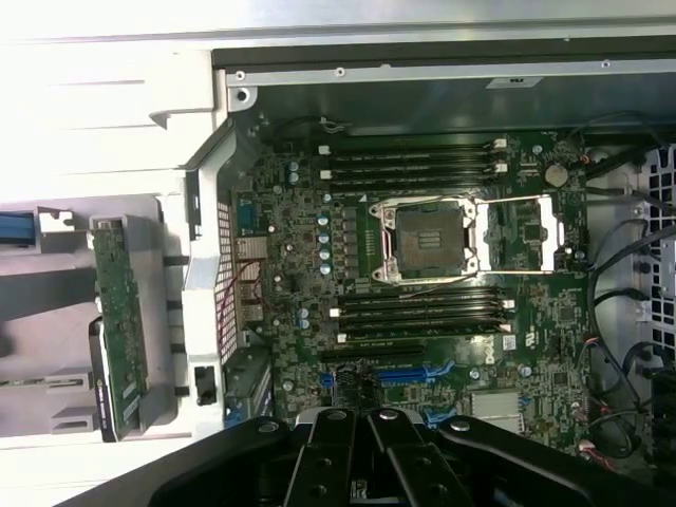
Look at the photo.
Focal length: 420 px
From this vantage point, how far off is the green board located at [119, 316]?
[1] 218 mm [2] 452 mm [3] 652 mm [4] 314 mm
[4] 314 mm
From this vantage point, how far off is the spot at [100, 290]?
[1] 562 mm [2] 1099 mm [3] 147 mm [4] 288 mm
[4] 288 mm
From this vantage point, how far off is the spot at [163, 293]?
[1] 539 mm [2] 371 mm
[2] 371 mm
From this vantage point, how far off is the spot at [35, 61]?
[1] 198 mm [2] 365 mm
[2] 365 mm
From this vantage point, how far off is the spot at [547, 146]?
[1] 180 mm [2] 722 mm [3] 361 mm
[3] 361 mm
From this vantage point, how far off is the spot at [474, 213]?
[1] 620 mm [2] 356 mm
[2] 356 mm
